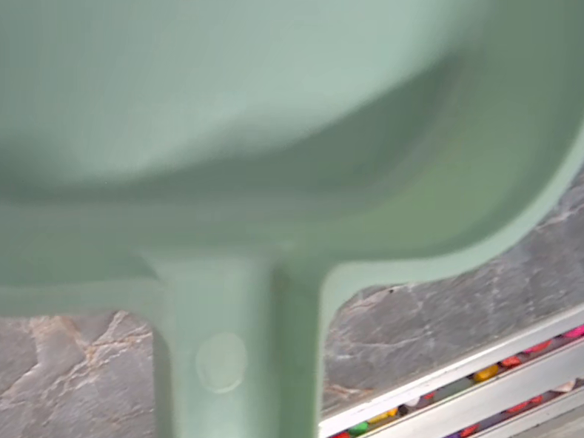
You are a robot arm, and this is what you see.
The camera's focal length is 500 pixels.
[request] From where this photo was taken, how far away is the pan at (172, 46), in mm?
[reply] 97 millimetres
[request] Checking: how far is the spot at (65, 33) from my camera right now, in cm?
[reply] 8.8 centimetres
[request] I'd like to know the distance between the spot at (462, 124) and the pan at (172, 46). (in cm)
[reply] 6.2 centimetres
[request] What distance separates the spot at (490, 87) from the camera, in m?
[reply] 0.119 metres
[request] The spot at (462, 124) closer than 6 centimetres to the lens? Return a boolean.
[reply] false
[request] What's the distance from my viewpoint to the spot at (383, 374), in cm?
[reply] 19.7 centimetres
